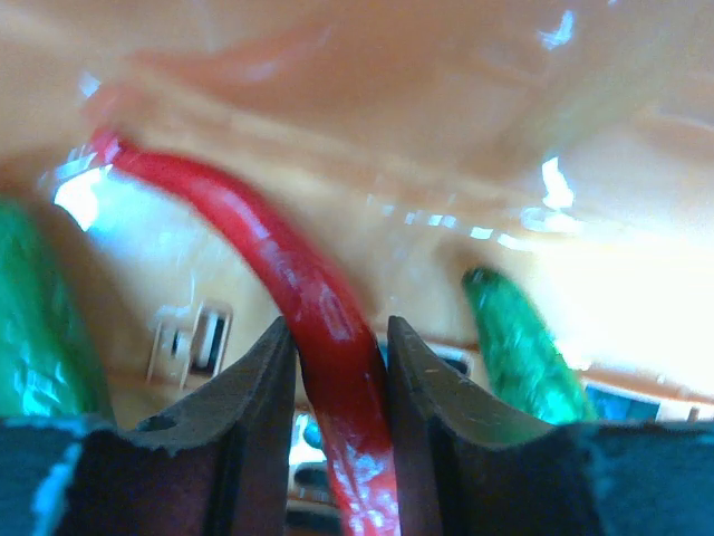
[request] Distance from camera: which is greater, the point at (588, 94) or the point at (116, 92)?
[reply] The point at (588, 94).
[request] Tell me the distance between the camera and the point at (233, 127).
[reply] 15.6 centimetres.
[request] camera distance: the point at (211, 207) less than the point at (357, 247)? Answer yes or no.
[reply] Yes.
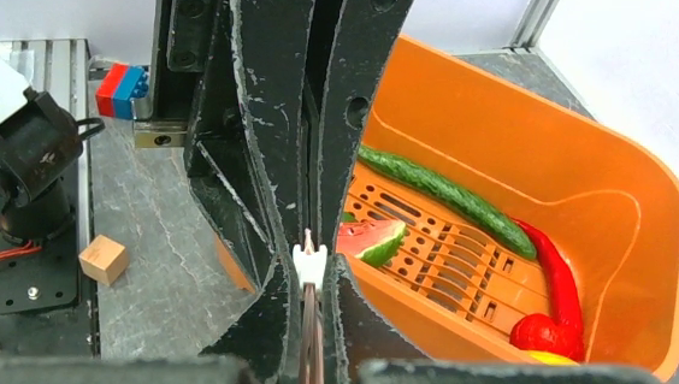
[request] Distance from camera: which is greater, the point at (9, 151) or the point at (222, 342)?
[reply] The point at (9, 151).
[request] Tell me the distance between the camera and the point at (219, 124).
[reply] 17.3 centimetres.
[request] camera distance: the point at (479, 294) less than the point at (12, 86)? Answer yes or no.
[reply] No.
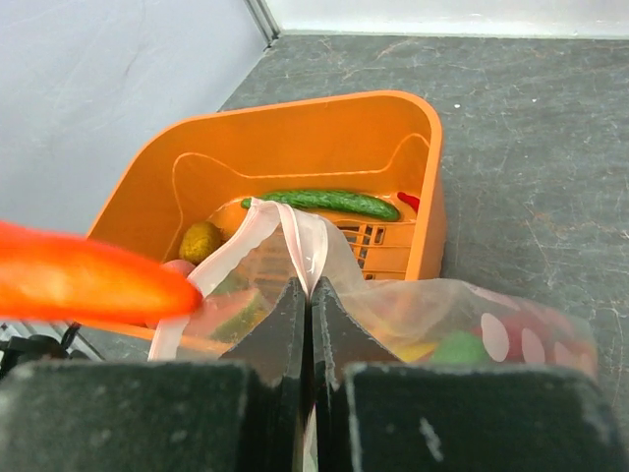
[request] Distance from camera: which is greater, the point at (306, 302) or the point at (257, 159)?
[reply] The point at (257, 159).
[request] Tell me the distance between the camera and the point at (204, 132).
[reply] 53.4 centimetres.
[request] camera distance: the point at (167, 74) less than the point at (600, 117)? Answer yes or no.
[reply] No.
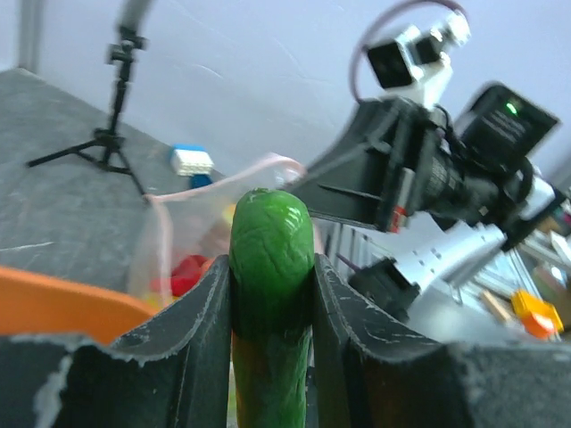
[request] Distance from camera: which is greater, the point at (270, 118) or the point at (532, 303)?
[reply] The point at (532, 303).
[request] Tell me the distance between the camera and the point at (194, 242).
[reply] 27.2 centimetres.
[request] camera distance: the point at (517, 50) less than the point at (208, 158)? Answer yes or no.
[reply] Yes.
